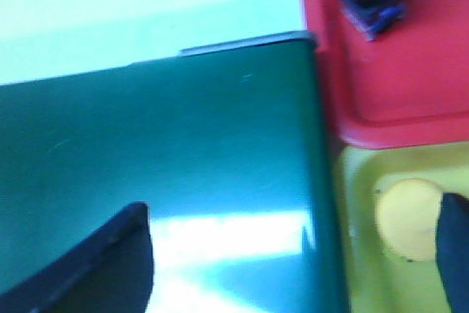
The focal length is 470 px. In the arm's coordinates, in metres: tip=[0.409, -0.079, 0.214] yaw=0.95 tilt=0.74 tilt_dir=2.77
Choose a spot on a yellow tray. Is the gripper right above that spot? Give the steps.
Yellow tray: pixel (400, 306)
Going straight down, the gripper lands at: (371, 263)
Error right in the picture ~ 0.014 m
Error up in the picture ~ -0.025 m
Picture right, in the arm's axes = (cos(yaw), sin(yaw)) = (cos(0.95), sin(0.95)) = (0.582, 0.813)
Picture up, in the arm's axes = (-sin(yaw), cos(yaw)) = (-0.813, 0.582)
Move = error right * picture right + error up * picture up = 0.014 * (0.582, 0.813) + (-0.025) * (-0.813, 0.582) = (0.028, -0.003) m
New position = tip + move = (0.409, -0.079) + (0.028, -0.003) = (0.437, -0.082) m
Length of the move = sqrt(0.028**2 + (-0.003)**2) = 0.028 m
Lined up (within 0.02 m)? 0.028 >= 0.02, so no
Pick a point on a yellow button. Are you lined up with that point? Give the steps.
Yellow button: pixel (408, 207)
Going straight down, the gripper lands at: (371, 263)
Error right in the picture ~ 0.025 m
Error up in the picture ~ 0.022 m
Picture right, in the arm's axes = (cos(yaw), sin(yaw)) = (cos(0.95), sin(0.95)) = (0.582, 0.813)
Picture up, in the arm's axes = (-sin(yaw), cos(yaw)) = (-0.813, 0.582)
Move = error right * picture right + error up * picture up = 0.025 * (0.582, 0.813) + 0.022 * (-0.813, 0.582) = (-0.003, 0.033) m
New position = tip + move = (0.409, -0.079) + (-0.003, 0.033) = (0.406, -0.046) m
Length of the move = sqrt((-0.003)**2 + 0.033**2) = 0.033 m
Lined up (within 0.02 m)? 0.033 >= 0.02, so no
